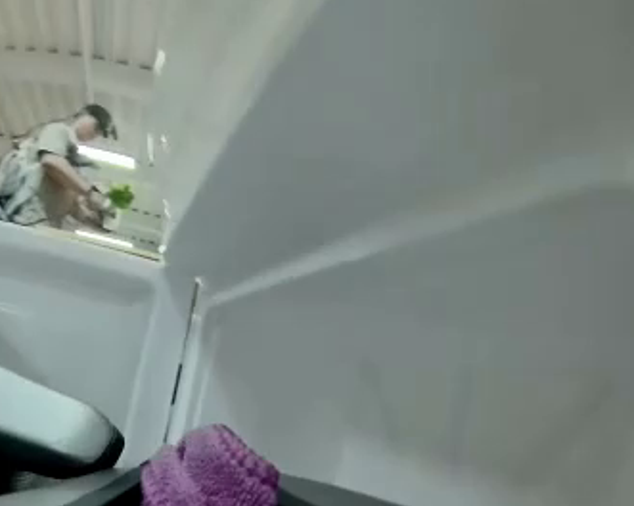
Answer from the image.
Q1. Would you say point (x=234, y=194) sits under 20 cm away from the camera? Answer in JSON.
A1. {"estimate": true}

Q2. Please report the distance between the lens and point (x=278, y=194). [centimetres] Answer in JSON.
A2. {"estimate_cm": 11.3}

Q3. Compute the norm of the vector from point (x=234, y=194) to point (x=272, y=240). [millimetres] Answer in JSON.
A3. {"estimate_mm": 27}

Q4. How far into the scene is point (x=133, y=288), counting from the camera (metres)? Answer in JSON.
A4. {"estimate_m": 0.194}

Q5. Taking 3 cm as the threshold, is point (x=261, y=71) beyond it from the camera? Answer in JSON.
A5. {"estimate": true}

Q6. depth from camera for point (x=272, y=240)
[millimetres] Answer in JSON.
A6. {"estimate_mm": 133}

